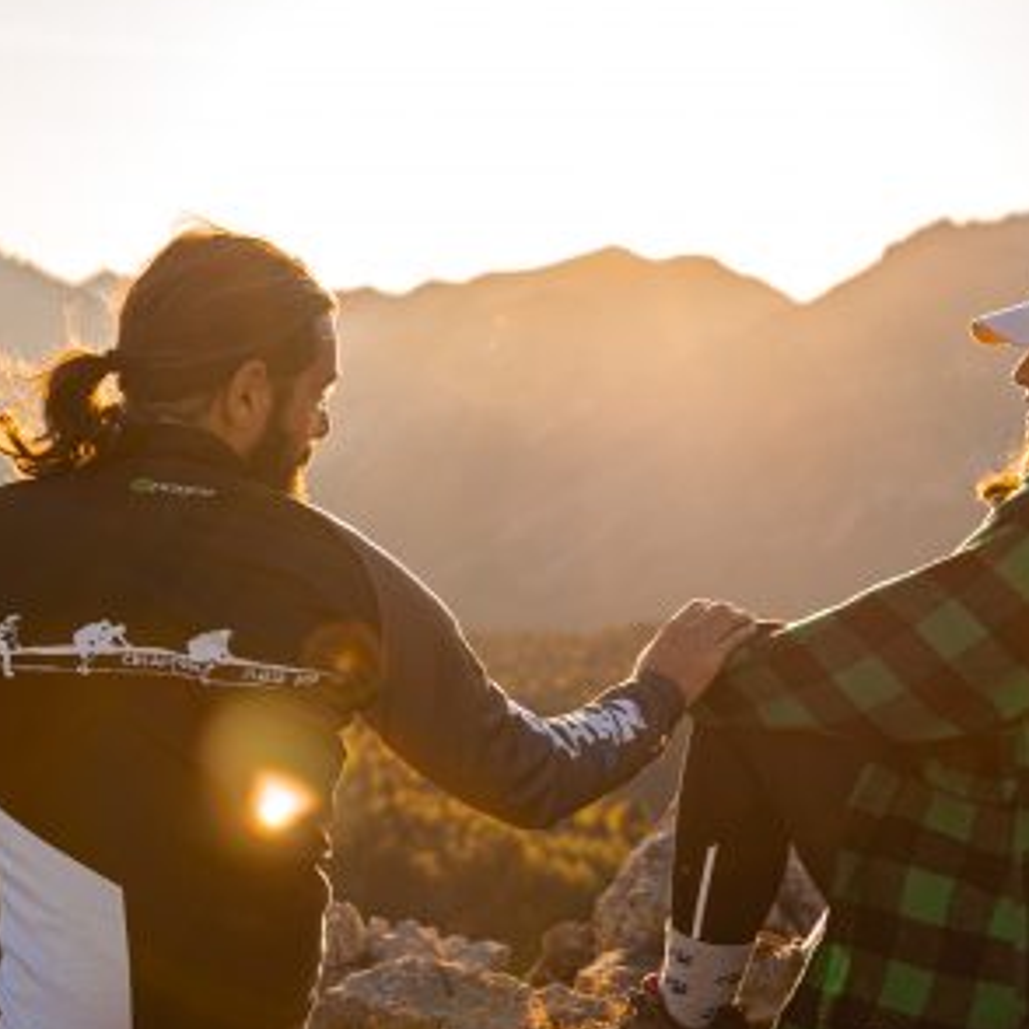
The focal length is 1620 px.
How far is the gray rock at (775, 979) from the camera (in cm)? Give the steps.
Endpoints: (788, 938), (754, 1024)
Real size ≈ 32.3 cm
Apparent size = sqrt((788 - 754)^2 + (1024 - 938)^2) = 92 px
Distance = focal length * real size / apparent size = 1620 * 32.3 / 92 = 568.8 cm
